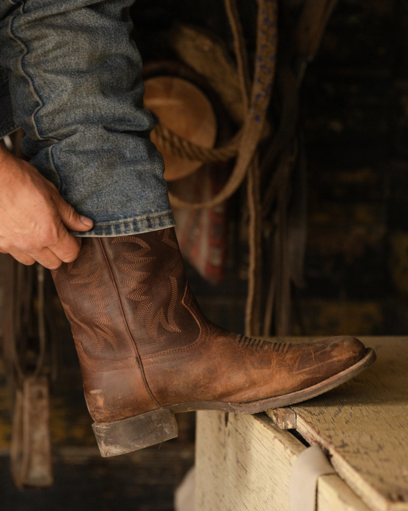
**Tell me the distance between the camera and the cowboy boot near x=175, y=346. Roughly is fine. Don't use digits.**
thirty-one inches

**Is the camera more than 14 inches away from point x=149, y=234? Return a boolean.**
true

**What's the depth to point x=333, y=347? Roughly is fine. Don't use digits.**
thirty inches

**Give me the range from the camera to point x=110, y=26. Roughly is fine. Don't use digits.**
twenty-nine inches

